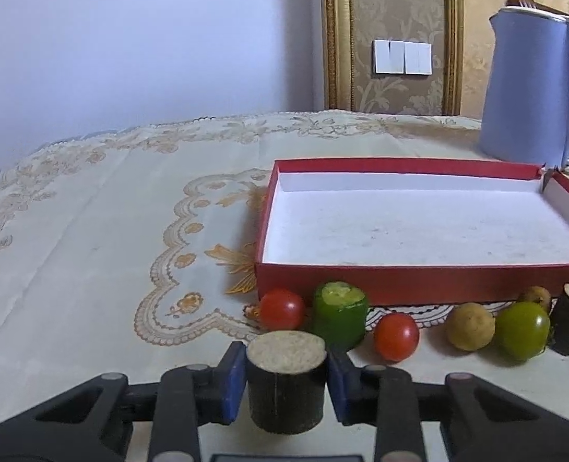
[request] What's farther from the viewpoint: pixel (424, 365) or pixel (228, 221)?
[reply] Pixel (228, 221).
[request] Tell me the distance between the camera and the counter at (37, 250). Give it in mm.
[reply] 328 millimetres.
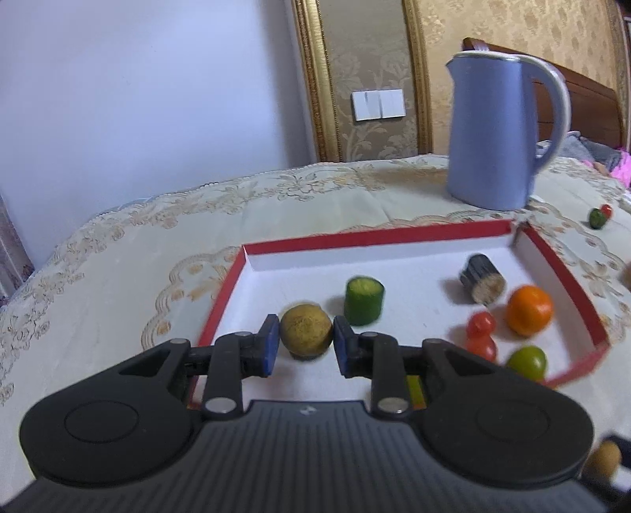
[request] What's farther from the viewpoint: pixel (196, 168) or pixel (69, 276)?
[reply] Pixel (196, 168).
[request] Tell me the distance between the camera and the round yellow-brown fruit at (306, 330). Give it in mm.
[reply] 141 millimetres.
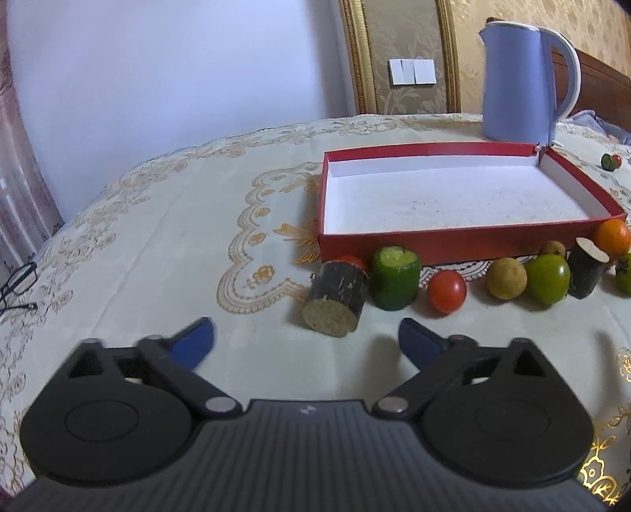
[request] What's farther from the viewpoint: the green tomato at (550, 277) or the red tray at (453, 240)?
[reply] The red tray.
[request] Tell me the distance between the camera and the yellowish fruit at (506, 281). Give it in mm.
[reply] 156 millimetres.
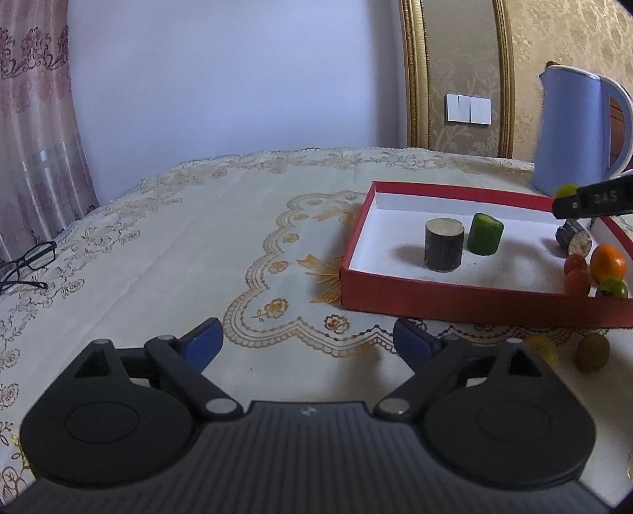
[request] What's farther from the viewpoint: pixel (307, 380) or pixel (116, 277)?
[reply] Pixel (116, 277).
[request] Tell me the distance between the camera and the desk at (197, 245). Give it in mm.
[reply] 308 millimetres.
